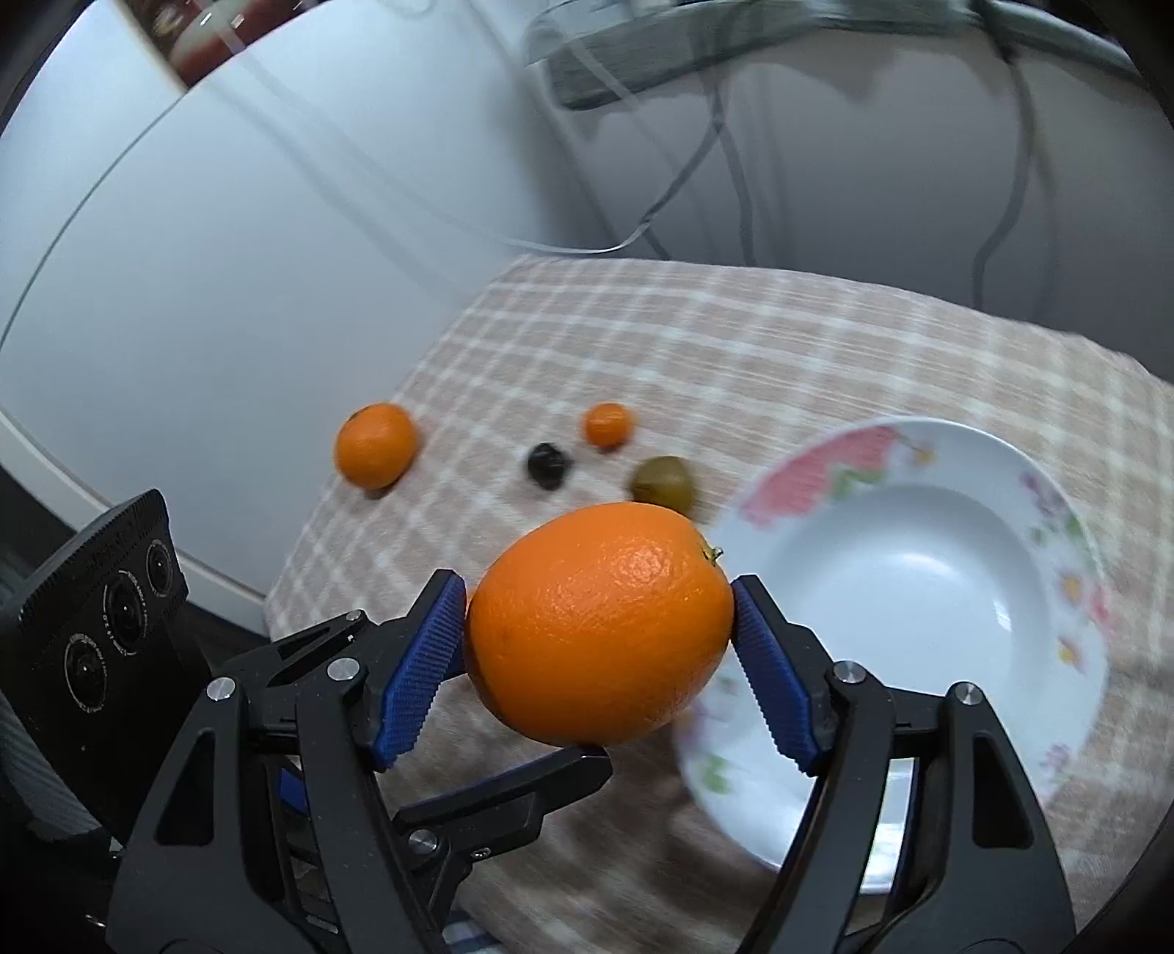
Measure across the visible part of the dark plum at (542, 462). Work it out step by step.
Actual size ≈ 2.6 cm
Opposite edges: (528, 453), (566, 479)
Apparent size = sqrt((566 - 528)^2 + (479 - 453)^2) = 46 px
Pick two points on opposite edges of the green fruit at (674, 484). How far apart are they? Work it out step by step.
Actual size ≈ 3.1 cm
Opposite edges: (633, 471), (698, 492)
Apparent size = sqrt((698 - 633)^2 + (492 - 471)^2) = 68 px
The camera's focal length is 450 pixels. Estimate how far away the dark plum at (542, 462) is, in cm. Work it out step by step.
Distance from the camera = focal length * actual size / apparent size = 450 * 2.6 / 46 = 25.4 cm
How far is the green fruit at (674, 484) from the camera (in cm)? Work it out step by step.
Distance from the camera = focal length * actual size / apparent size = 450 * 3.1 / 68 = 20.5 cm
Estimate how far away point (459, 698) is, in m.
0.21
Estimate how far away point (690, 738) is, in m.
0.13
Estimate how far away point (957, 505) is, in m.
0.14
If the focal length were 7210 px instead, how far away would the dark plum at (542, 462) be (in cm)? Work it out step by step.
Distance from the camera = focal length * actual size / apparent size = 7210 * 2.6 / 46 = 407.5 cm
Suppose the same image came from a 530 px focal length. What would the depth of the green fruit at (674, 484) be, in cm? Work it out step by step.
Distance from the camera = focal length * actual size / apparent size = 530 * 3.1 / 68 = 24.2 cm
